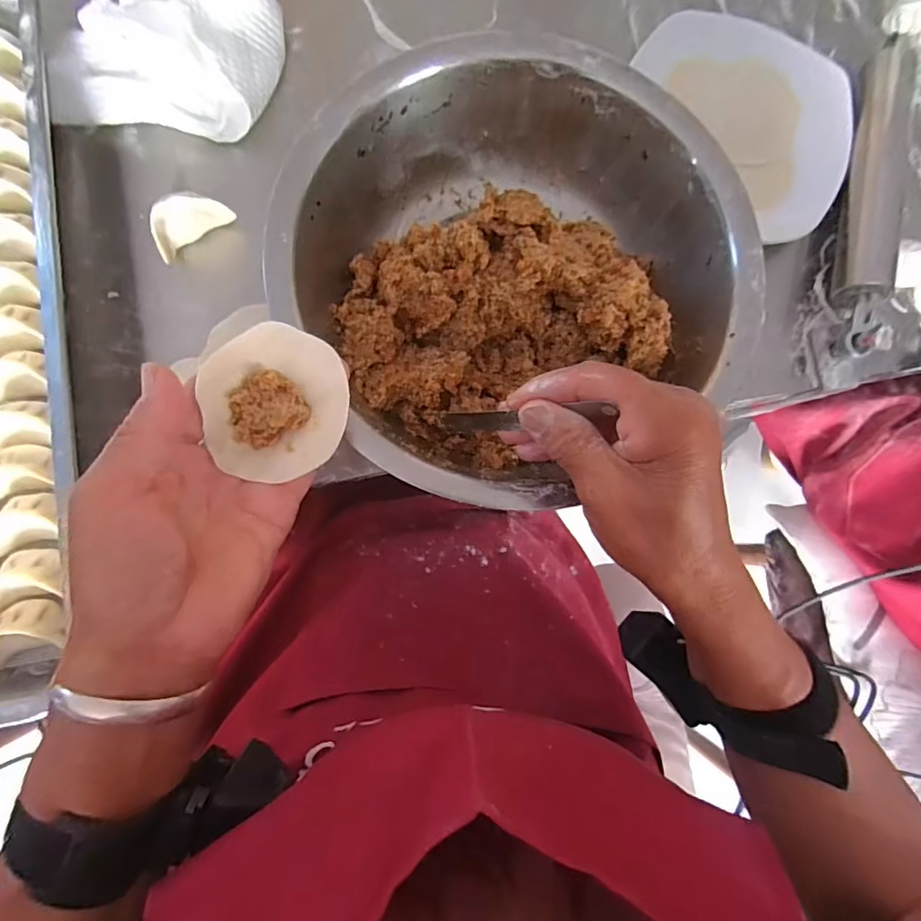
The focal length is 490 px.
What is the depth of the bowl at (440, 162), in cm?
32.5
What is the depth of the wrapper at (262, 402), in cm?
23.8
